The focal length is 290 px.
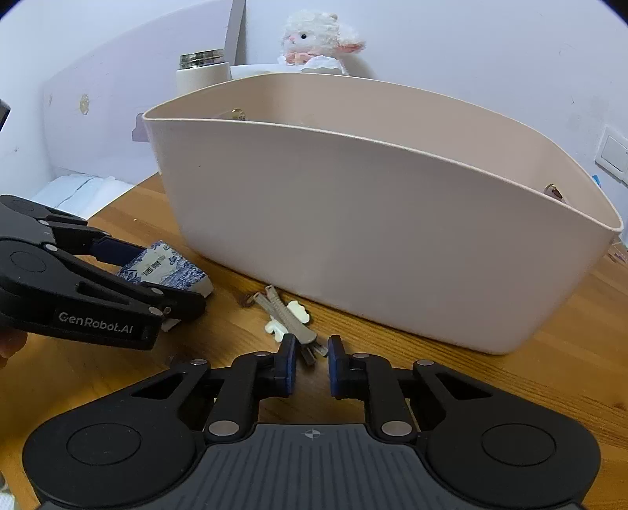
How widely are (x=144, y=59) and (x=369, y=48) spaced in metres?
0.600

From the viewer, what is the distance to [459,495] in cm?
3.6

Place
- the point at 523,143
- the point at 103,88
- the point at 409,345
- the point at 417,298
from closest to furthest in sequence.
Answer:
the point at 417,298 < the point at 409,345 < the point at 523,143 < the point at 103,88

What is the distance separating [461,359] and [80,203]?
1180mm

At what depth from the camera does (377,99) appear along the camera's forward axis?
24.8cm

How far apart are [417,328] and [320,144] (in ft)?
0.366

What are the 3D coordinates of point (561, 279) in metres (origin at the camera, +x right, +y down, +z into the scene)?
(0.110, 0.001, 0.095)

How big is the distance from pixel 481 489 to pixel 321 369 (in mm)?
128

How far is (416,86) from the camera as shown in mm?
442

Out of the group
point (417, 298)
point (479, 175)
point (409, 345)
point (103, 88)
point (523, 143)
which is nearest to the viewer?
point (479, 175)

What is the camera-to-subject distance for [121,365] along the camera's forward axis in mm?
153

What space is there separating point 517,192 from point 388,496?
0.097m

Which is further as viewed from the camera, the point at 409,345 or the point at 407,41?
the point at 407,41

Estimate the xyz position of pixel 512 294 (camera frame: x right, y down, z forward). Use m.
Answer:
(0.091, 0.008, 0.112)

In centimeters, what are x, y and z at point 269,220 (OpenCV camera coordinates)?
(-2.1, -2.8, 14.4)

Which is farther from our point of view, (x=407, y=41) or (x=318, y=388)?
(x=407, y=41)

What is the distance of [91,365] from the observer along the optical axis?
149 millimetres

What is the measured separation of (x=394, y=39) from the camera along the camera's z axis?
0.396 metres

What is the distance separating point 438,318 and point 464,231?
0.190 ft

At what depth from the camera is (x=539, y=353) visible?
16.4 centimetres

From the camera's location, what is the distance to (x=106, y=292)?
9.8 centimetres

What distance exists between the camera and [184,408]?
64mm

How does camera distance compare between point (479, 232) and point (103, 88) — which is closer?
point (479, 232)
